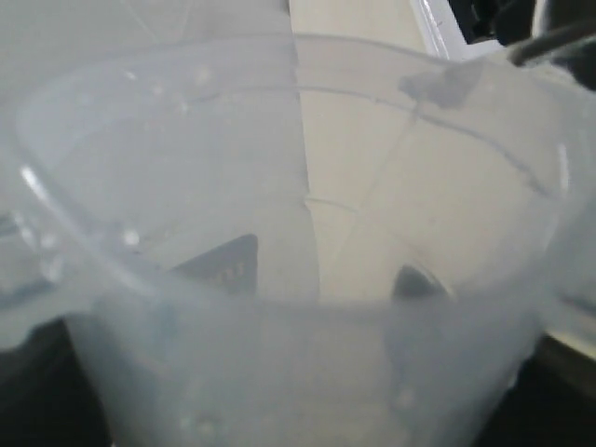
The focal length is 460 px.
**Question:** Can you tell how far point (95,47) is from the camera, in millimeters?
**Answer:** Approximately 530 millimeters.

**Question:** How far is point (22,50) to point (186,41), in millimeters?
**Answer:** It's about 179 millimeters.

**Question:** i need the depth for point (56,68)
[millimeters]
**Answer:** 503 millimeters or so.

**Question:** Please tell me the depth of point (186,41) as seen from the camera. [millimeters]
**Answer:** I'd say 575 millimeters.

